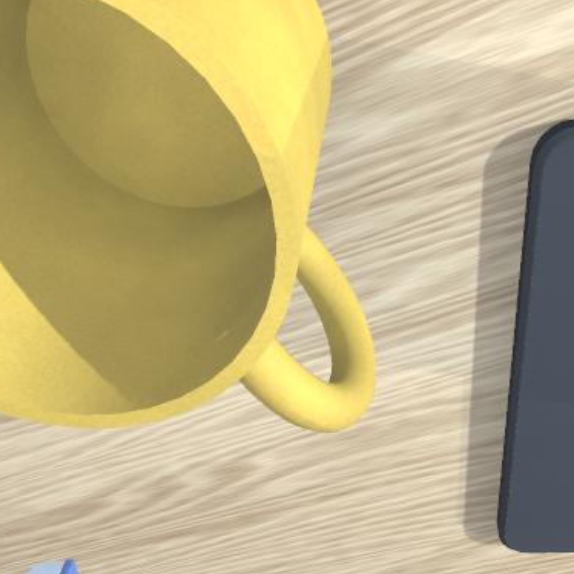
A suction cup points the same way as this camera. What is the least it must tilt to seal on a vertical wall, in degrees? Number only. 59
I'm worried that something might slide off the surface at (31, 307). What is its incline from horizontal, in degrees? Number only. 90
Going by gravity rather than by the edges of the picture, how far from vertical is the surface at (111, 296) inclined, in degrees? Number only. 0
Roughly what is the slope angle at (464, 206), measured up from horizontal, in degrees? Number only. 0
